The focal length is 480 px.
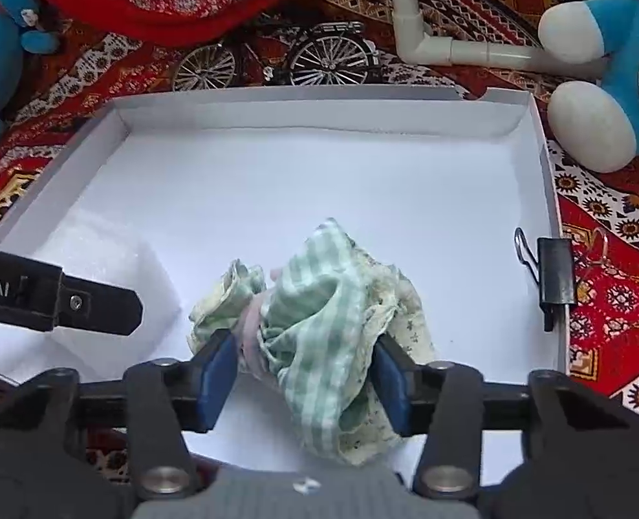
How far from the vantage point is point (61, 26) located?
410 millimetres

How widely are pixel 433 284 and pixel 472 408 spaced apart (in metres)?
0.14

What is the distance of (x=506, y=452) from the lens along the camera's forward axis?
14.9cm

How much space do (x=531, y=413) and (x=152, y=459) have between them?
2.55 inches

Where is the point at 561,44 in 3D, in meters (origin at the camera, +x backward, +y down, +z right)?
(-0.234, -0.122, 0.141)

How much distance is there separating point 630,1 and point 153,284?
0.30 meters

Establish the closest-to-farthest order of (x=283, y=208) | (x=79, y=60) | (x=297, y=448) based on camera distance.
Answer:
(x=297, y=448), (x=283, y=208), (x=79, y=60)

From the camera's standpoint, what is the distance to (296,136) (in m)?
0.31

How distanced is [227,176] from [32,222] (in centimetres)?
13.3

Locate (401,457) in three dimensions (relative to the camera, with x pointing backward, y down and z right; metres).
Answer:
(-0.152, 0.068, 0.028)

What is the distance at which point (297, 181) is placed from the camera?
0.915 ft

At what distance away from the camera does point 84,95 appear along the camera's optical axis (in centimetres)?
42.4

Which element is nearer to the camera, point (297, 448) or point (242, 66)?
point (297, 448)

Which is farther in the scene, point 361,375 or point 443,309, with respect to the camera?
point 443,309

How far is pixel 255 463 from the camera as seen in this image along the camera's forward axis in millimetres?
172

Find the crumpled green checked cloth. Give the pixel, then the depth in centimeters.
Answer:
(333, 324), 13.9 centimeters

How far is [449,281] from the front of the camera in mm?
215

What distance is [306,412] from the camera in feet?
0.45
